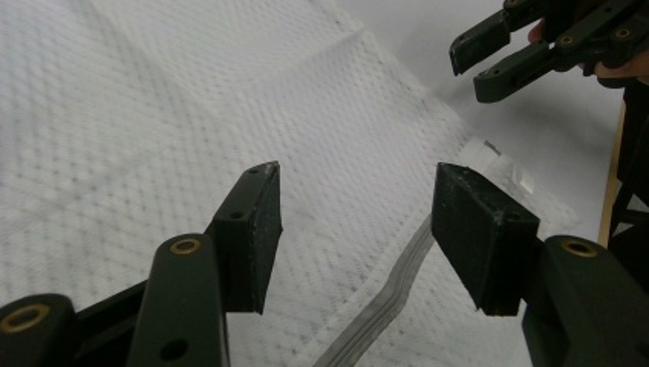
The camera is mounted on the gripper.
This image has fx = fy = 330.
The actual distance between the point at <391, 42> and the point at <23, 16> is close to 22 centimetres.
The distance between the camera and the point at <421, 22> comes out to 28 centimetres.
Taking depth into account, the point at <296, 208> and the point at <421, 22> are 21 centimetres apart.
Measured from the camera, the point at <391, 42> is 26 centimetres away.
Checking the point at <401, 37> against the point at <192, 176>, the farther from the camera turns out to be the point at <401, 37>.
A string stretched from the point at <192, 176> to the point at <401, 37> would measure 20 centimetres.
